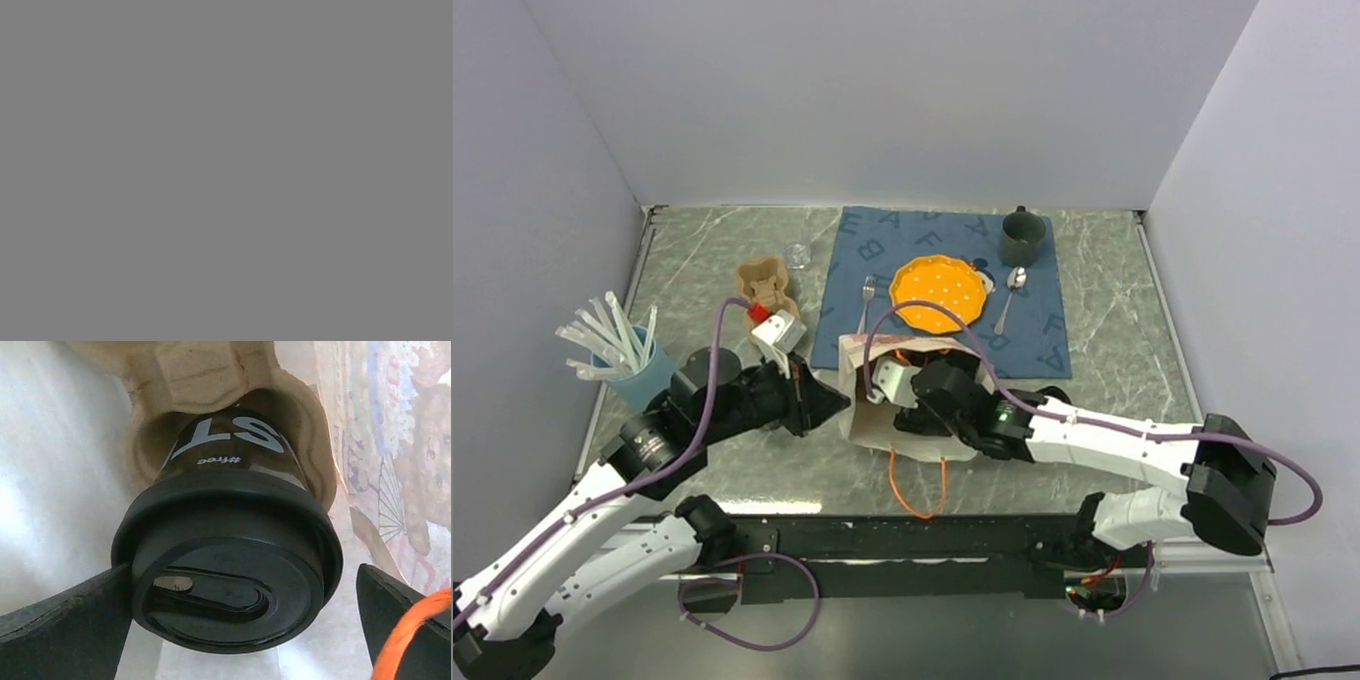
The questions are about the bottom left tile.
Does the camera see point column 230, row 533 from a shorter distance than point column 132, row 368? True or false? True.
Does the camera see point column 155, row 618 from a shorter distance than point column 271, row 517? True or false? False.
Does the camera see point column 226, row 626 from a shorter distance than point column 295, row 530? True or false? False.
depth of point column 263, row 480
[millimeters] 132mm.
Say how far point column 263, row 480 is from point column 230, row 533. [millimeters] 24mm.
